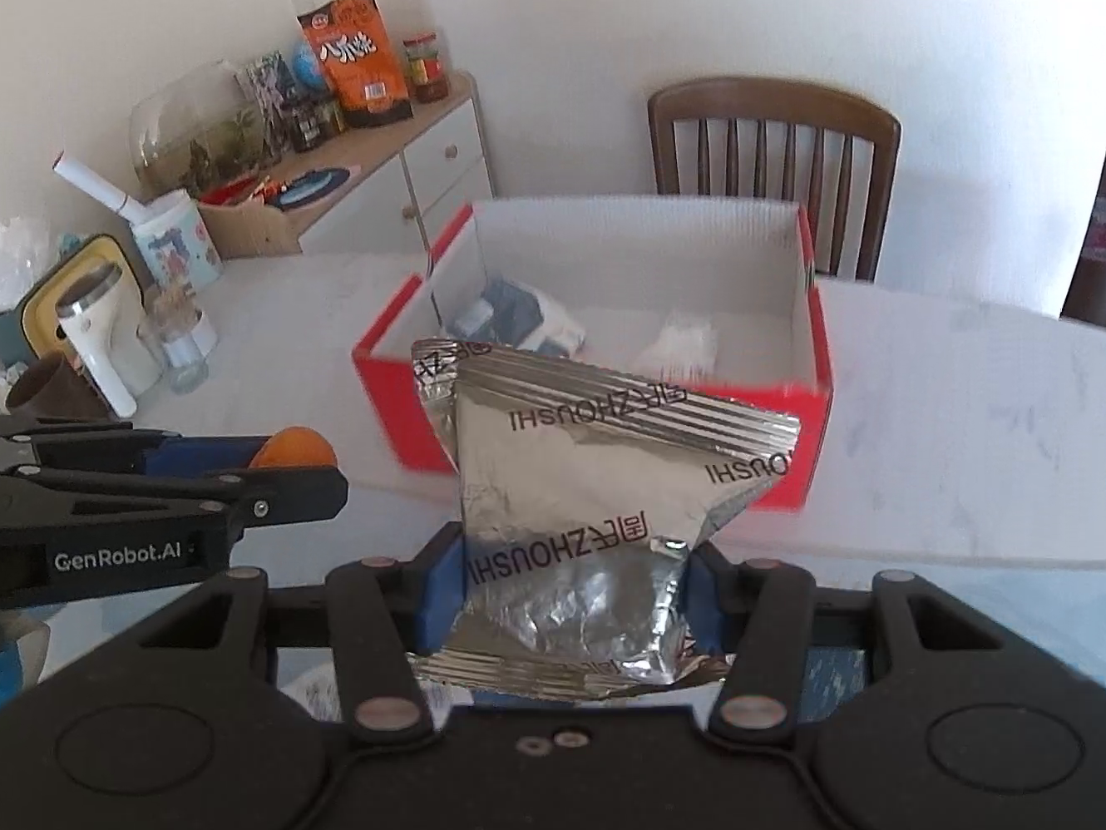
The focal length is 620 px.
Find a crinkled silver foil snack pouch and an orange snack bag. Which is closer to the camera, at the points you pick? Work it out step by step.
Crinkled silver foil snack pouch: pixel (597, 477), depth ≈ 13.2 cm
Orange snack bag: pixel (348, 35), depth ≈ 90.4 cm
Depths: 13.2 < 90.4
Closer: crinkled silver foil snack pouch
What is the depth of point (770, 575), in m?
0.09
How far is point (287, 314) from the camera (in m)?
0.62
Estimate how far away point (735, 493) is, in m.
0.13
